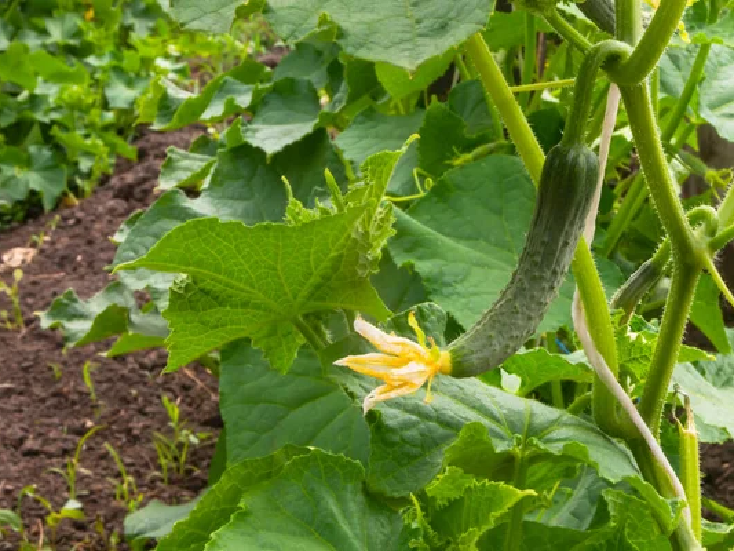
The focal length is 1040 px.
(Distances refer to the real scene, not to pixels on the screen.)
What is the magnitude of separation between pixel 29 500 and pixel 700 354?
1.54 meters

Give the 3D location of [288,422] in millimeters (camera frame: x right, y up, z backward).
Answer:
(-111, -208, -1468)

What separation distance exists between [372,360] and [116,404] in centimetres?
180

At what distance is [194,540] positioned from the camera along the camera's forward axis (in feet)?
4.07

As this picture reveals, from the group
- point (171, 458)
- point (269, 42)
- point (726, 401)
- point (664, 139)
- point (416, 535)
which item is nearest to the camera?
point (416, 535)

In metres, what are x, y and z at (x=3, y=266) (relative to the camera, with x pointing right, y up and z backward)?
(-1.10, 0.03, -3.13)

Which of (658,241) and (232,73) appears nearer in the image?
(658,241)

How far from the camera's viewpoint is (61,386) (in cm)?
253

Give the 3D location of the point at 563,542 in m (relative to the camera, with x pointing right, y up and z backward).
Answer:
(0.21, -0.29, -1.13)

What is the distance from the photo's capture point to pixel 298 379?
4.97ft

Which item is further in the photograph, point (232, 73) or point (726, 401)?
point (232, 73)

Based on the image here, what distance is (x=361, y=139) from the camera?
1.86 metres

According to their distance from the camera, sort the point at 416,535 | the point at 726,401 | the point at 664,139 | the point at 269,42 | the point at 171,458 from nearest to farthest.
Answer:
1. the point at 416,535
2. the point at 726,401
3. the point at 664,139
4. the point at 171,458
5. the point at 269,42

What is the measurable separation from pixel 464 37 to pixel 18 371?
2256mm

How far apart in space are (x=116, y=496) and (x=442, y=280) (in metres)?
1.10

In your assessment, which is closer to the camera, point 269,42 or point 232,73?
point 232,73

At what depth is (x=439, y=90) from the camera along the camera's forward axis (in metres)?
2.46

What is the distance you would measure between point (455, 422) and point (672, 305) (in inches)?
10.1

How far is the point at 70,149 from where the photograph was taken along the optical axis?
3.58 m

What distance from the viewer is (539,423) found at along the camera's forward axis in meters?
1.08

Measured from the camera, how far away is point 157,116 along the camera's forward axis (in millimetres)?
2304

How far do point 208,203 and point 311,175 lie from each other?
193 millimetres

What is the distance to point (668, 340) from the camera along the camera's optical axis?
3.17 feet
